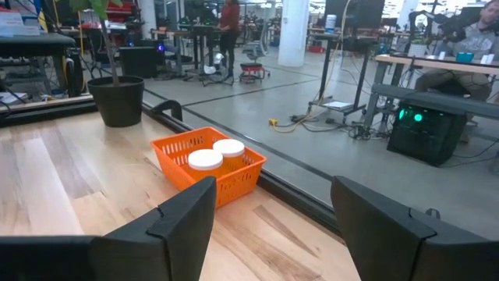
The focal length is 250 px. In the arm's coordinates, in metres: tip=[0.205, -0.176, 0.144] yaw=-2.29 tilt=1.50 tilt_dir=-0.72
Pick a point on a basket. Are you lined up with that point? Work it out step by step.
Basket: pixel (236, 186)
Where the gripper would land if lowered straight down: below the picture
Offset right in the picture ≈ -0.018 m
Offset up in the picture ≈ 0.197 m
Picture right, in the arm's axes = (cos(yaw), sin(yaw)) = (cos(-2.29), sin(-2.29)) = (-0.659, -0.752)
Picture up, in the arm's axes = (-sin(yaw), cos(yaw)) = (0.752, -0.659)
Move = offset right · picture right + offset up · picture up = -0.018 · (-0.659, -0.752) + 0.197 · (0.752, -0.659) = (0.160, -0.116) m
Goal = tip + move = (0.205, -0.176) + (0.160, -0.116) = (0.365, -0.292) m
Length of the move = √(0.160² + (-0.116)²) = 0.198 m
Lined up (within 0.02 m)? 0.198 ≥ 0.02, so no
